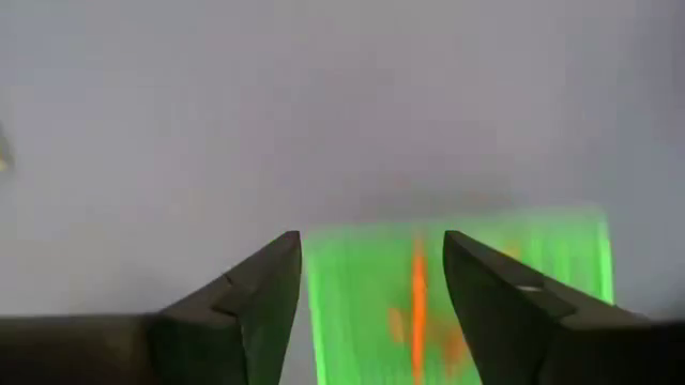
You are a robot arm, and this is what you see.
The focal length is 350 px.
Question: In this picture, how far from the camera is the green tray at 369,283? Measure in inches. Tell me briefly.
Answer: Roughly 9.3 inches from the viewpoint.

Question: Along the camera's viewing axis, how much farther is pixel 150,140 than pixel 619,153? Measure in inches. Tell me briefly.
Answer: I'd say 1.5 inches.

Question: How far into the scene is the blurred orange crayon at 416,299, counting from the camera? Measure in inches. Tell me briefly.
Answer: Its depth is about 9.1 inches.

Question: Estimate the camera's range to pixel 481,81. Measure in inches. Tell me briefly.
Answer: It's 9.0 inches away.

